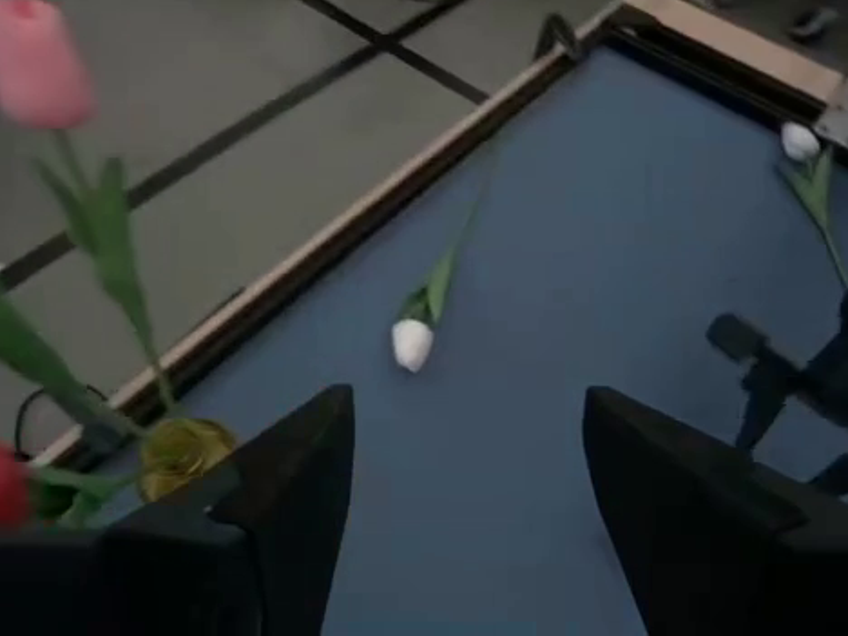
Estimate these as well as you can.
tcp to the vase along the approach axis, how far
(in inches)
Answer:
7.3 in
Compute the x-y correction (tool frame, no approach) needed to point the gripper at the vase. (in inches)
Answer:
5.7 in left, then 5.2 in down
